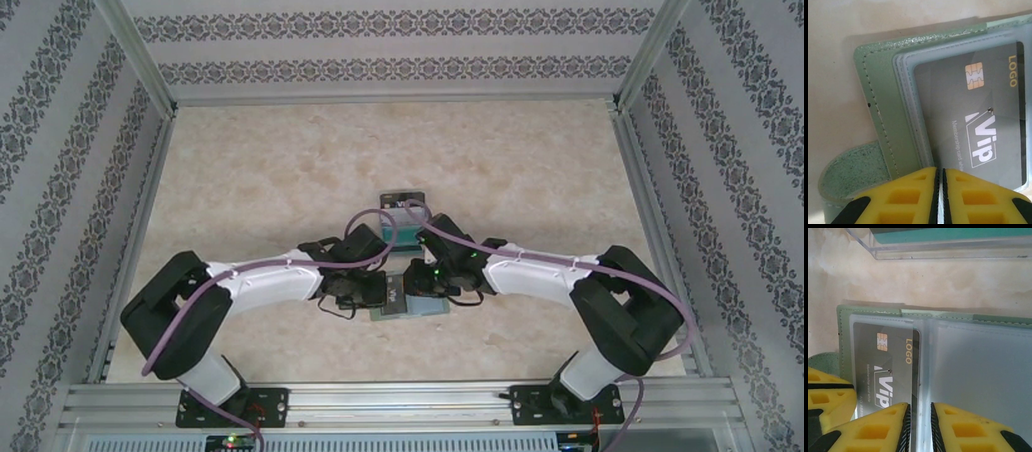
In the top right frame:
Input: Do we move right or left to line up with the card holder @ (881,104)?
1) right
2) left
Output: 2) left
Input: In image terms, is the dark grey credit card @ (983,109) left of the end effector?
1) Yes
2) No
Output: 2) No
